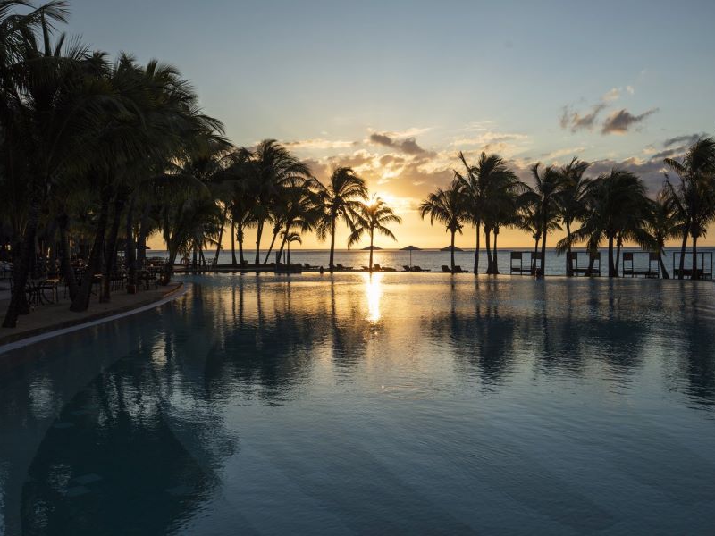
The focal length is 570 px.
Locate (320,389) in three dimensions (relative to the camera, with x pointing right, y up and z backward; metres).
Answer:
(-0.50, -1.64, -7.75)

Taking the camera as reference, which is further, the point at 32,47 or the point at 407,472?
the point at 32,47

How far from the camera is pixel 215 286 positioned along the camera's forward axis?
32.2 metres

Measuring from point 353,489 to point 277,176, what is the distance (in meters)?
47.0

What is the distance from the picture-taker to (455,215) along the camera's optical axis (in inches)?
2040

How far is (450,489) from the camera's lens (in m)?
4.43

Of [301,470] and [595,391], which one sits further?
[595,391]

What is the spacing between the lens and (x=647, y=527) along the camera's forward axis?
3827mm

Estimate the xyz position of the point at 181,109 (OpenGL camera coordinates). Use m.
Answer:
(-6.56, 5.93, -21.67)

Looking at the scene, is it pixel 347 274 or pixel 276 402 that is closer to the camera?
pixel 276 402

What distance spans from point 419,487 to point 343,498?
61 cm

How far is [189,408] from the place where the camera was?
269 inches

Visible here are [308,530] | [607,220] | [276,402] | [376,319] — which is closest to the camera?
[308,530]

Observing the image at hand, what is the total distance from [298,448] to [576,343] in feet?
26.8

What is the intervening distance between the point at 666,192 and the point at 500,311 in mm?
32657

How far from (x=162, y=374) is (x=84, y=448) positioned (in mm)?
3303

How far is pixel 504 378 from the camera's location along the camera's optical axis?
27.7 feet

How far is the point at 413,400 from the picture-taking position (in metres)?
7.14

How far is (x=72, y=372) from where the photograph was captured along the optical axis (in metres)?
9.02

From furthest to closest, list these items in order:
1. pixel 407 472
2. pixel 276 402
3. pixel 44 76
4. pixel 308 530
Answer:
pixel 44 76 > pixel 276 402 > pixel 407 472 > pixel 308 530

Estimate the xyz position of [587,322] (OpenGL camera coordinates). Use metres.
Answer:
(6.22, -1.49, -15.38)

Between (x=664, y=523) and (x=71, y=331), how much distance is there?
12.9m

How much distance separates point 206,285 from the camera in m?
33.1
